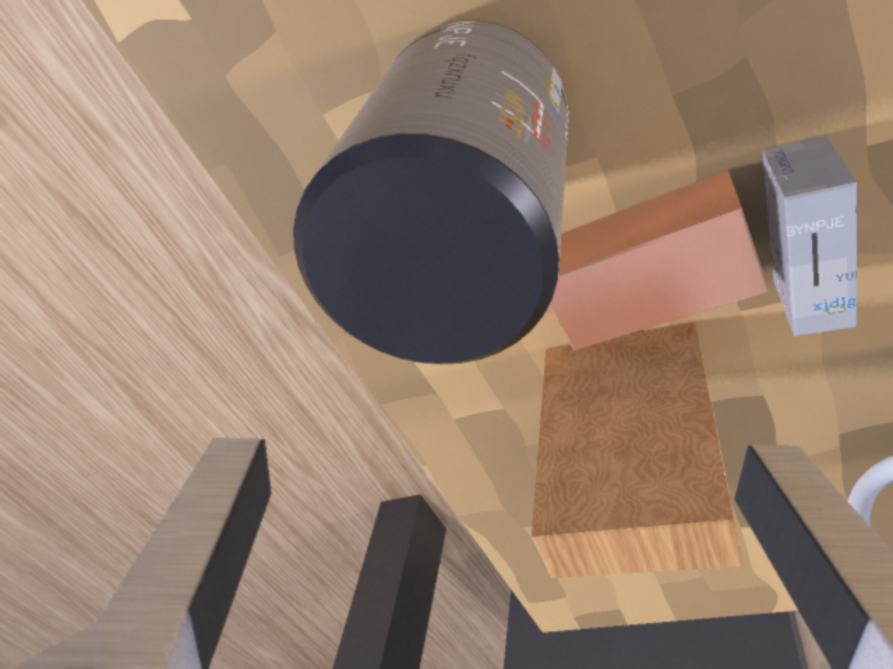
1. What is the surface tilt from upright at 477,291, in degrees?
Approx. 90 deg.
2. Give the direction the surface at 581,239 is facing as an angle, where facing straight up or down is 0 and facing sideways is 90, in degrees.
Approx. 90 deg.
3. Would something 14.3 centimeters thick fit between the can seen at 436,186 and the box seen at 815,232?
No.
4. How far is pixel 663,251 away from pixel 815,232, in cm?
Approx. 5.0 centimeters.
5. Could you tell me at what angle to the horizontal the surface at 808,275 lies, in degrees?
Approx. 0 deg.
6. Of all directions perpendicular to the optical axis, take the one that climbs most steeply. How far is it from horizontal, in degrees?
Approx. 40 deg.
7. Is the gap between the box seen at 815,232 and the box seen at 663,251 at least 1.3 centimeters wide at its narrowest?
No.
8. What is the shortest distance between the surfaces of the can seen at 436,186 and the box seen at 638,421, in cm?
Approx. 8.4 centimeters.
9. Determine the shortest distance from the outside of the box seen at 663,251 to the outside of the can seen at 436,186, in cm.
Approx. 2.5 centimeters.
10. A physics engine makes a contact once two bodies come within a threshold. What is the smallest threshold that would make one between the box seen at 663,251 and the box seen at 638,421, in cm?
Approx. 2.1 centimeters.
